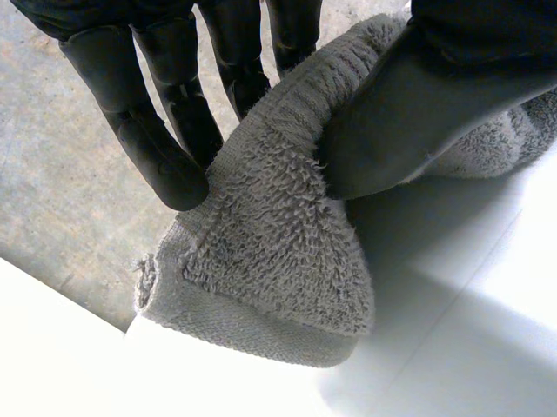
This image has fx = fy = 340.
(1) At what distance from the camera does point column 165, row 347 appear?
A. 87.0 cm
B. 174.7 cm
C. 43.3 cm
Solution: C.
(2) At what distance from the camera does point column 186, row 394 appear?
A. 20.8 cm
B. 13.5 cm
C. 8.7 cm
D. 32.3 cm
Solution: D.
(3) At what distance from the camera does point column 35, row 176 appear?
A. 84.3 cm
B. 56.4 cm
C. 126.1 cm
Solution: B.
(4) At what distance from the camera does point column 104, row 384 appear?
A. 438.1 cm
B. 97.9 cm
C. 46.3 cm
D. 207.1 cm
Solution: C.
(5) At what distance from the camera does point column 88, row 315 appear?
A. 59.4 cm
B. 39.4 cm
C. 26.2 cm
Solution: A.
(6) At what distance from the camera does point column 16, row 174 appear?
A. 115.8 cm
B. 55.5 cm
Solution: B.
